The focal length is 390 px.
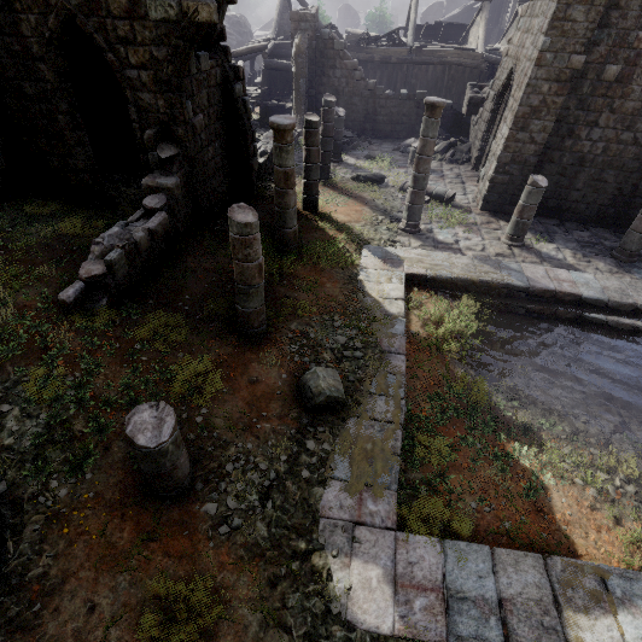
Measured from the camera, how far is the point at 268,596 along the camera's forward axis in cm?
472

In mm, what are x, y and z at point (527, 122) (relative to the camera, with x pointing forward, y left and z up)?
(13082, -6835, 6544)

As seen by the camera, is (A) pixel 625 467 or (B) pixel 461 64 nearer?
(A) pixel 625 467

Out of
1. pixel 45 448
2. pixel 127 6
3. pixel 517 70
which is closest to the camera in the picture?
pixel 45 448

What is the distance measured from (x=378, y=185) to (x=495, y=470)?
13.5 m

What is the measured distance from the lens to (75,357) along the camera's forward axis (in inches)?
250

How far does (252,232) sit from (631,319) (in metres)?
10.5

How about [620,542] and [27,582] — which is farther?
[620,542]

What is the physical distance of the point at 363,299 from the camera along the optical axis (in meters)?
9.86

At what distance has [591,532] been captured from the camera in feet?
19.6

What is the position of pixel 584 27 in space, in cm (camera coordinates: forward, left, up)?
(1137, -749, 834)

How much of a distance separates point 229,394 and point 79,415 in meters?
2.29

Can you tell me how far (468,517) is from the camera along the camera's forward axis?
19.4 feet

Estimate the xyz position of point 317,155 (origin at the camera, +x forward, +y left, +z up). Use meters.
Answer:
(12.35, 0.10, 5.21)

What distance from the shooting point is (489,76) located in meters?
31.4

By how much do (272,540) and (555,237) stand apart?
13.8 metres

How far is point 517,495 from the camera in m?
6.35

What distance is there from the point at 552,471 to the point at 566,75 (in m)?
11.9

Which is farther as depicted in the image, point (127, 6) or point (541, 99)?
point (541, 99)

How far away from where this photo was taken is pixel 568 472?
682 centimetres

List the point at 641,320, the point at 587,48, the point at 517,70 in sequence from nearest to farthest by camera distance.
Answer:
the point at 641,320 < the point at 587,48 < the point at 517,70

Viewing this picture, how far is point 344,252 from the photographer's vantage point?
11.5 metres

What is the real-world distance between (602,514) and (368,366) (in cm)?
459
